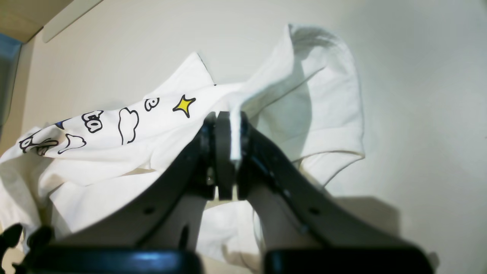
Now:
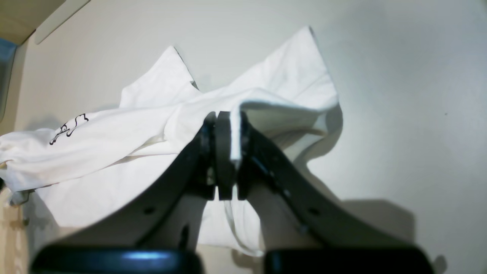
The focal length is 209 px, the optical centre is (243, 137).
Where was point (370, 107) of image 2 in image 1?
[410, 126]
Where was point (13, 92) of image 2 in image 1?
[18, 91]
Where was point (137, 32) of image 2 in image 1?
[155, 36]
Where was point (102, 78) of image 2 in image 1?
[117, 82]
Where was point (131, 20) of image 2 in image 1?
[149, 23]
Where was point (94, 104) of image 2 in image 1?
[109, 108]
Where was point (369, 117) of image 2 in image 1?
[409, 136]
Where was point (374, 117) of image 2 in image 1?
[413, 137]
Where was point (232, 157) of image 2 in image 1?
moved
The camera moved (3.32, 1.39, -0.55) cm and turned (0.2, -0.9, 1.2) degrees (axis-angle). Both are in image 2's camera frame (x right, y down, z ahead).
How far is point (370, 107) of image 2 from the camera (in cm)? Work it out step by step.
In image 1: (410, 126)
Lens distortion: small
With the camera's turn undone = (410, 126) rotated by (-0.2, 0.9, -1.2) degrees = (415, 123)
Parallax in x = 415 - 370 = 45 px
Pixels from centre = 415 - 243 = 172 px
Depth = (focal length * move right - pixels from centre * move ahead) / parallax = (209 * 3.32 - 172 * (-0.55)) / 45 = (693.88 - (-94.6)) / 45 = 788.48 / 45 = 17.5 cm
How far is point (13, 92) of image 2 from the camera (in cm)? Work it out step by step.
In image 1: (18, 91)
Lens distortion: too large to triangulate
Depth by eye: about 47.3 cm
